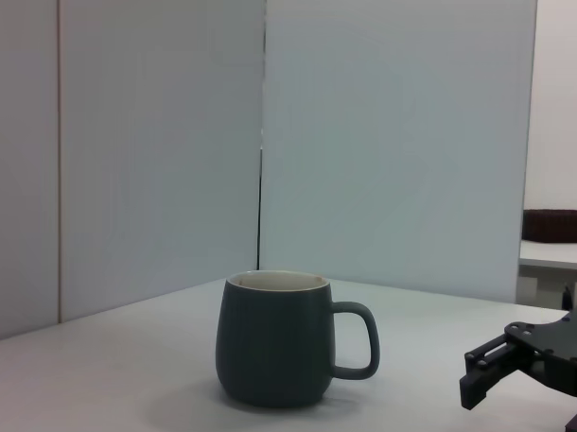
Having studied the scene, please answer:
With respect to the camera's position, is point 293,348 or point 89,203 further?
point 89,203

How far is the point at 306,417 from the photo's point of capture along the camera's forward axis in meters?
0.404

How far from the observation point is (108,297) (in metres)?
0.668

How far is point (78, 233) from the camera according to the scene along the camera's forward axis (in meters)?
0.621

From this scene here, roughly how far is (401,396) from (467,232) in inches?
15.82

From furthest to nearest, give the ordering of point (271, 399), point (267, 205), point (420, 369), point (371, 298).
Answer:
1. point (267, 205)
2. point (371, 298)
3. point (420, 369)
4. point (271, 399)

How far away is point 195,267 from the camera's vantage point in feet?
2.645

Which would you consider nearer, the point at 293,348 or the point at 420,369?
the point at 293,348

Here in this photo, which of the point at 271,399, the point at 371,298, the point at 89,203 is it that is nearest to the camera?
the point at 271,399

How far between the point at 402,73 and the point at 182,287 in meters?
0.428

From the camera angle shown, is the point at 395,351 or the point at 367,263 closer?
the point at 395,351

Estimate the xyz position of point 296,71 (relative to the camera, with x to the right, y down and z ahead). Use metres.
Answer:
(0.012, -0.223, 0.891)

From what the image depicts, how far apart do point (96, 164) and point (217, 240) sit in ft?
0.840

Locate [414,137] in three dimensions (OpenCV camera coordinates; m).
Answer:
(0.177, -0.111, 0.817)

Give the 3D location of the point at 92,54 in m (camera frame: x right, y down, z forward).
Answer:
(-0.207, -0.171, 0.611)

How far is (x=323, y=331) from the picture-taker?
43.5cm

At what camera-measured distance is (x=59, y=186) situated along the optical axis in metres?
0.591

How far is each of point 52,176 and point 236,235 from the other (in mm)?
350

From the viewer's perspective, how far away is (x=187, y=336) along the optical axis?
0.581 m

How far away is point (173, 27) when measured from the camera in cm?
71.8

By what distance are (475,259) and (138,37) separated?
0.519 m

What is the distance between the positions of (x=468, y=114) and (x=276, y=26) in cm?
32.6

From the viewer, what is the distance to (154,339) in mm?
571
